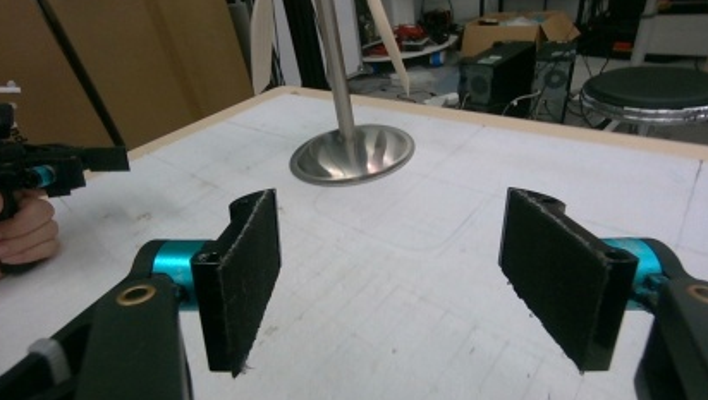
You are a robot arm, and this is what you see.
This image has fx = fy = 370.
(1) How far is the spot at (81,117) from me, looking through this camera (feet)? Number only.
Solution: 5.4
(2) distance camera the spot at (43,98)
Use feet. Number only.
Solution: 5.0
(3) Depth check: which is nearer the camera, the spot at (537,71) or the spot at (157,258)?
Solution: spot at (157,258)
(4) For my depth test, please say which of the spot at (545,36) and the spot at (112,83) is the farther object.
Solution: spot at (545,36)
(5) Please report the distance between the lens and the spot at (38,23). Use feet. Number only.
Solution: 4.8
(6) Distance, the spot at (112,83) to the spot at (545,36) (feet)? Number only.
Solution: 7.8
